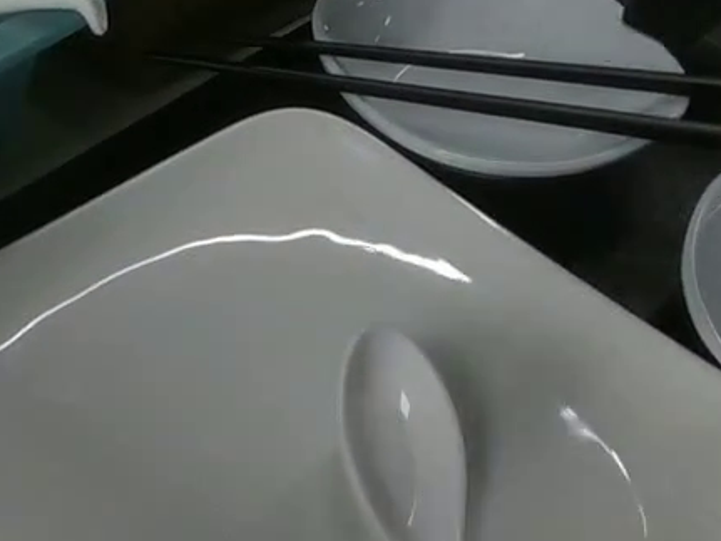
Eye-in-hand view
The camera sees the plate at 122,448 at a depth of 43.7 centimetres.
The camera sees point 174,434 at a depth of 44.5 centimetres.
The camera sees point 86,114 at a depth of 55.5 centimetres.
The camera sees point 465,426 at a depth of 47.2 centimetres.
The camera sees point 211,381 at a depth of 46.1 centimetres.
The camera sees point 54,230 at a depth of 47.7 centimetres.
